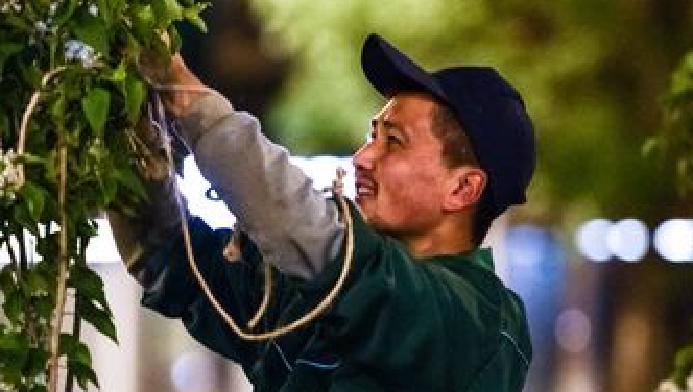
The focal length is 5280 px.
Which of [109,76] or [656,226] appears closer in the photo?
[109,76]

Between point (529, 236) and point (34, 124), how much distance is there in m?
30.4

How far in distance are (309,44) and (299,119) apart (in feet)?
2.07

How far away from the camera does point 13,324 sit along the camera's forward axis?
307 inches

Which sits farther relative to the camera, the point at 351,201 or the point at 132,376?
the point at 132,376

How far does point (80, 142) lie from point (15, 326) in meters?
0.29

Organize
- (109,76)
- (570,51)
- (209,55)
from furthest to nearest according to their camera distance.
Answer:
(209,55)
(570,51)
(109,76)

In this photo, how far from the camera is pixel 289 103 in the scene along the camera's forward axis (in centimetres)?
3781

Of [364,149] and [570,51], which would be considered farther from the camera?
[570,51]

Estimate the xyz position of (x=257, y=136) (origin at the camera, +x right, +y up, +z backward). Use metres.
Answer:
(-0.13, 0.09, -7.63)

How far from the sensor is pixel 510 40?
1375 inches

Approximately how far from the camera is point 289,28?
3740cm

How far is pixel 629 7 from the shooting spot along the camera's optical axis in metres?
34.1

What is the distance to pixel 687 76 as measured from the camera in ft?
40.8

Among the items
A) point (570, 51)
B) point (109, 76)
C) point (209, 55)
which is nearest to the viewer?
point (109, 76)

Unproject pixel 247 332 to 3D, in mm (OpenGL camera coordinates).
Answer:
(-156, -215, -8297)

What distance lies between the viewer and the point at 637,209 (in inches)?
1351

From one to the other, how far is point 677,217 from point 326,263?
27.5 metres

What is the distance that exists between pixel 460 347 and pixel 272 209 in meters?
0.51

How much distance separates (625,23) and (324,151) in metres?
4.63

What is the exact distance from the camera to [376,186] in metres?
8.61

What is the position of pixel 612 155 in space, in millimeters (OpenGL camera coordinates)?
(1688, 258, -33508)

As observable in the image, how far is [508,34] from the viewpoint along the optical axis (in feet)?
115
